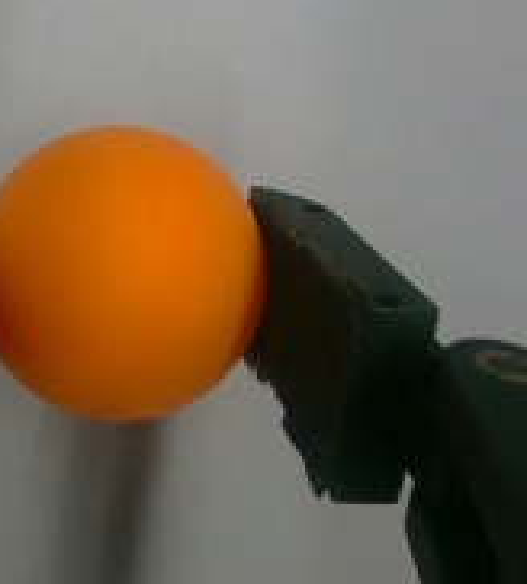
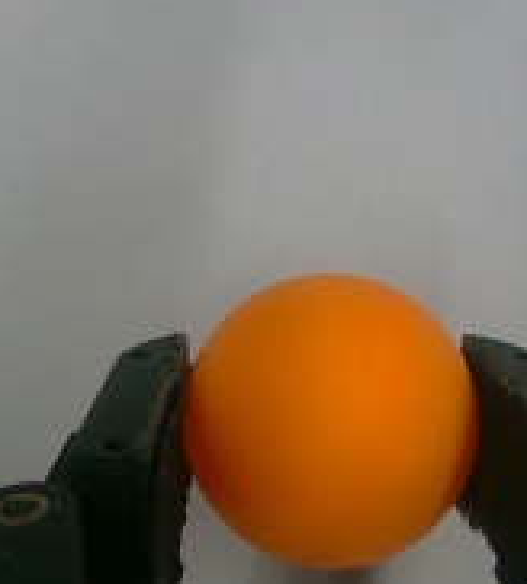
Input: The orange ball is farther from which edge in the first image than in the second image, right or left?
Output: right
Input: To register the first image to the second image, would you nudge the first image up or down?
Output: down
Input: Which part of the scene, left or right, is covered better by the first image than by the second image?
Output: right
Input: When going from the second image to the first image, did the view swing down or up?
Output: down
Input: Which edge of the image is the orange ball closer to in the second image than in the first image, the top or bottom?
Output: bottom
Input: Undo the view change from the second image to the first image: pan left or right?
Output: left
